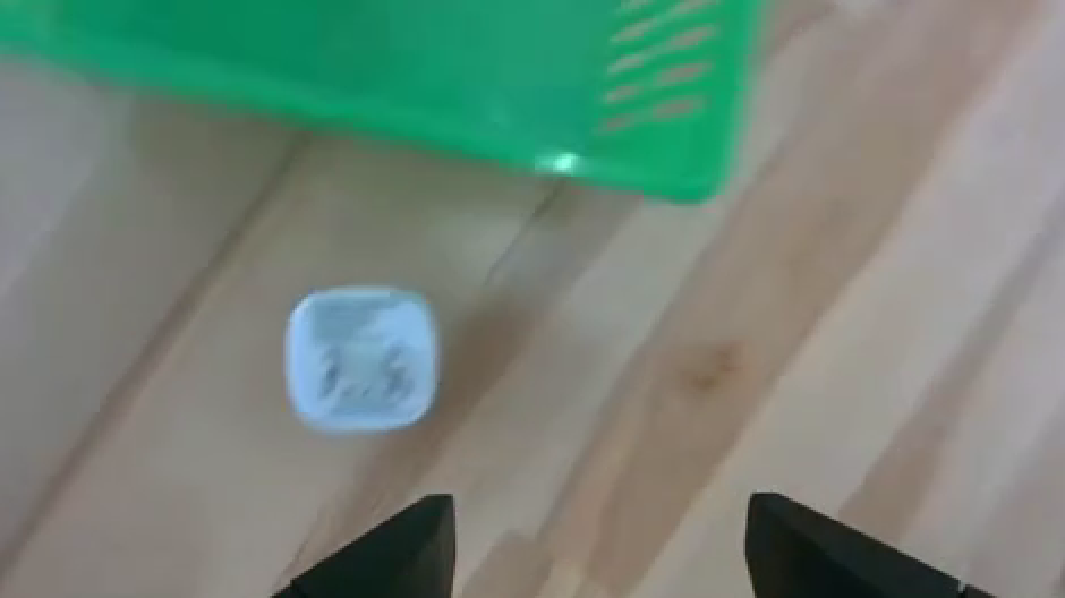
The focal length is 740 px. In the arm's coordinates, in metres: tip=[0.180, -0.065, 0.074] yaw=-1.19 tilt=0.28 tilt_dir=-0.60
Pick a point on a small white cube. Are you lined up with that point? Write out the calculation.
Small white cube: pixel (359, 363)
Going straight down, the gripper lands at: (502, 403)
Error right in the picture ≈ -0.035 m
Error up in the picture ≈ 0.016 m
Picture right, in the arm's axes = (cos(yaw), sin(yaw)) = (cos(-1.19), sin(-1.19)) = (0.372, -0.928)
Picture up, in the arm's axes = (-sin(yaw), cos(yaw)) = (0.928, 0.372)
Move = error right * picture right + error up * picture up = -0.035 * (0.372, -0.928) + 0.016 * (0.928, 0.372) = (0.002, 0.038) m
Target = tip + move = (0.180, -0.065) + (0.002, 0.038) = (0.182, -0.027) m
Length of the move = sqrt(0.002^2 + 0.038^2) = 0.038 m
Lined up (within 0.02 m)? 0.038 >= 0.02, so no
